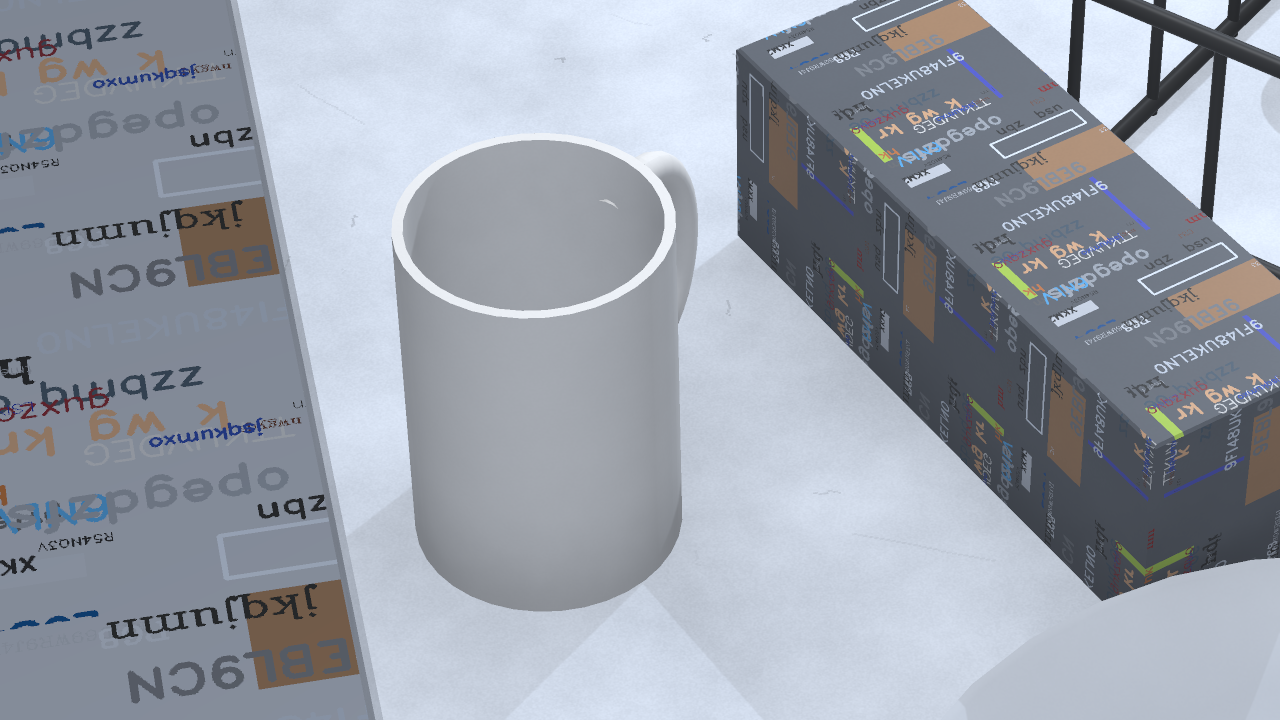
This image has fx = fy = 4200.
Operator: Tell which is farther away: the spot at pixel (209,240) or the spot at pixel (557,124).
Robot: Between the spot at pixel (209,240) and the spot at pixel (557,124), the one lying at greater depth is the spot at pixel (209,240).
Operator: Would you say the spot at pixel (1128,389) or the spot at pixel (172,193) is farther from the camera?
Robot: Comparing the spot at pixel (1128,389) with the spot at pixel (172,193), the object at greater depth is the spot at pixel (172,193).
Operator: What's the z-distance of the mug at (544,392) from the camera?
Robot: The mug at (544,392) has a depth from the camera of 1.12 m.
Operator: how far away is the spot at pixel (850,312) from the camera in this shot
Robot: The camera is separated from the spot at pixel (850,312) by 1.24 m.
